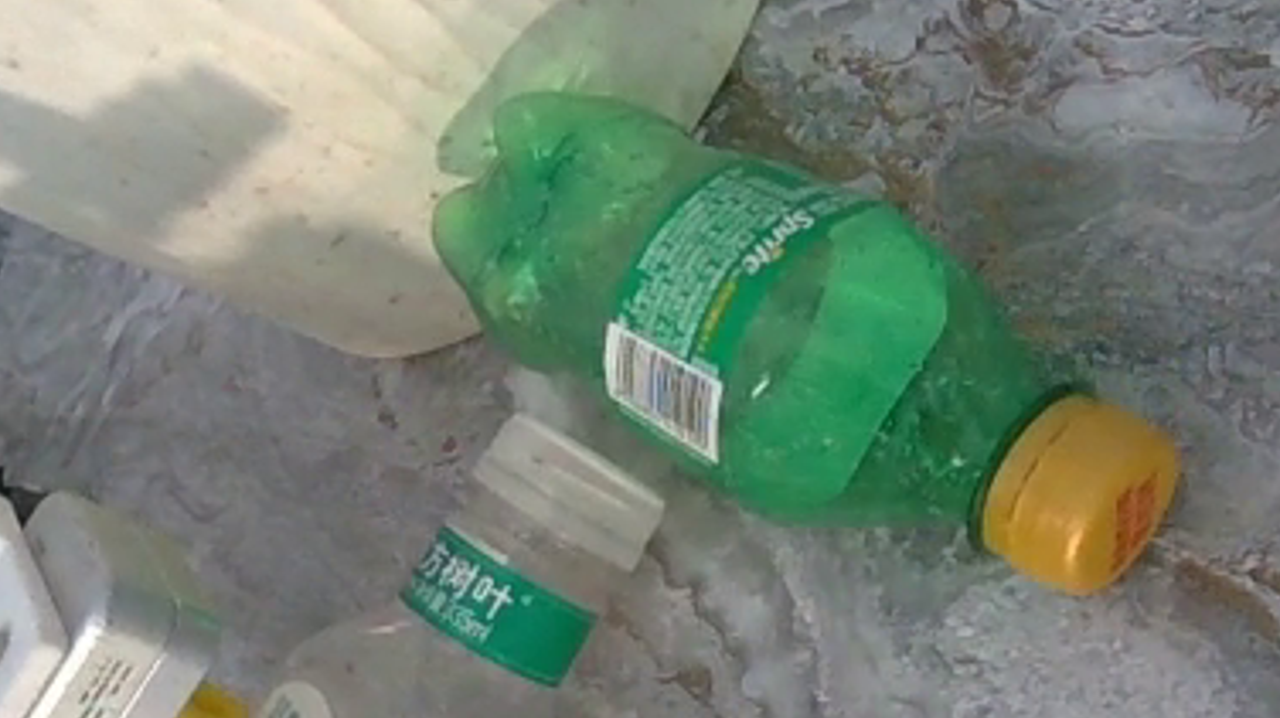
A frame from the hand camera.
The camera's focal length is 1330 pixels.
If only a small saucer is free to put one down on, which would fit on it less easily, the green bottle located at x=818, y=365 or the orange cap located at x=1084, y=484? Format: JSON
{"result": "the green bottle"}
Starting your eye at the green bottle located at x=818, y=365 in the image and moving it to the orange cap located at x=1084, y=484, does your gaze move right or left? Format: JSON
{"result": "right"}
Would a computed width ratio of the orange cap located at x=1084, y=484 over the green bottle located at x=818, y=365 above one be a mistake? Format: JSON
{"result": "yes"}
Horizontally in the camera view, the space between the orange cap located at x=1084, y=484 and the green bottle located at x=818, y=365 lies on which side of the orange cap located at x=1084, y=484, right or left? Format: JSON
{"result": "left"}
